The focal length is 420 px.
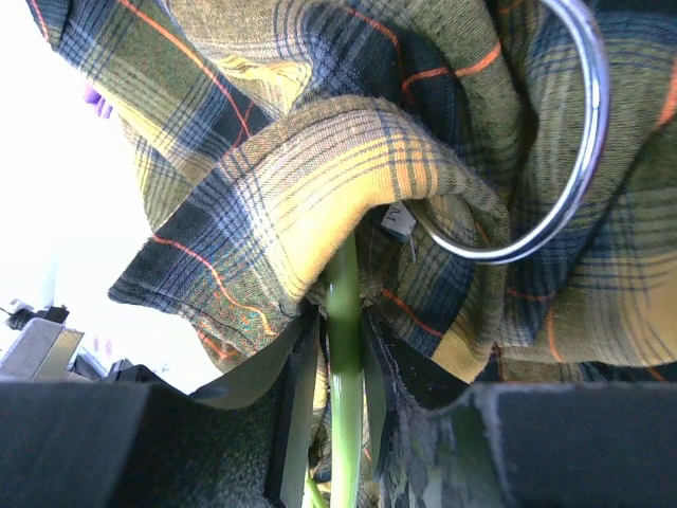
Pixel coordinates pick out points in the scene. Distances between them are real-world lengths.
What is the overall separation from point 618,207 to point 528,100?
4.1 cm

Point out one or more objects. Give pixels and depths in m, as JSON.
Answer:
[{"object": "shirt", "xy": [318, 180], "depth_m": 0.102}, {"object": "silver hook", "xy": [577, 180], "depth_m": 0.103}]

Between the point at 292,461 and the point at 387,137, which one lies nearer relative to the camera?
the point at 292,461

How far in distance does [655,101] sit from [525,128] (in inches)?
1.20

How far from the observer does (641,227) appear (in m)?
0.12

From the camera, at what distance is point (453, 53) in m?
0.11

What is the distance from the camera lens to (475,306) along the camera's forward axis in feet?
0.45

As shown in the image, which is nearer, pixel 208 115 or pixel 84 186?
pixel 208 115

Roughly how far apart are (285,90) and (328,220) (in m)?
0.05

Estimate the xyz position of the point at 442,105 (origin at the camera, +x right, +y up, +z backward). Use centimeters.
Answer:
(2.9, 4.4, -11.9)

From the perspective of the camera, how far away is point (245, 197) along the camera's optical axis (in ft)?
0.36

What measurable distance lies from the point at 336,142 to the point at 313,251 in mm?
29

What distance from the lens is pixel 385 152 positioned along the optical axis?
9.7 cm

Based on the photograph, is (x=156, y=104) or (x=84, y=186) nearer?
(x=156, y=104)

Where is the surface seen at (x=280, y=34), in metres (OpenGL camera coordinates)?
(-0.017, 0.062, -0.113)

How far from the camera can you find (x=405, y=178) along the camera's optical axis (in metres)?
0.10

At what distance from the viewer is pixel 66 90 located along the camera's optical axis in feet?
2.24

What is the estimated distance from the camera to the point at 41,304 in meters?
0.71
